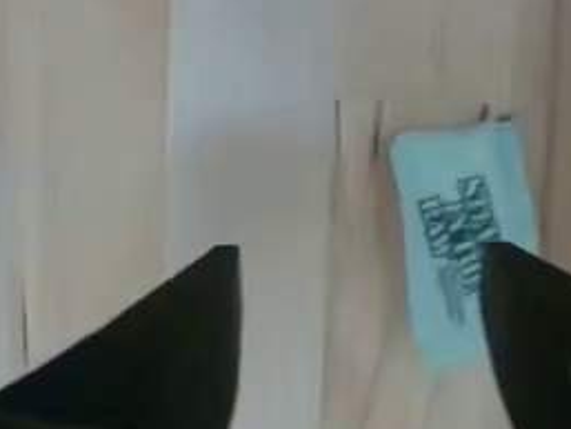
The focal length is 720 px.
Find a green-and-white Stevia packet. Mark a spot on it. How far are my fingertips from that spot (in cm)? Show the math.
Where the fingertips would meet: pixel (369, 276), depth ≈ 11.0 cm
Green-and-white Stevia packet: pixel (463, 261), depth ≈ 18.1 cm
Ahead = object depth - fingertip depth = 18.1 - 11.0 = 7.1 cm
Right of the fingertips ≈ 3.0 cm
Down from the fingertips ≈ 0.9 cm
Total distance = sqrt(ahead^2 + right^2 + down^2) = sqrt(7.1^2 + 3.0^2 + 0.9^2) = 7.8 cm
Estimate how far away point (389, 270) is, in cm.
18.3
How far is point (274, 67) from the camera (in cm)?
18.1
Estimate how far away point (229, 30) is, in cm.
18.1
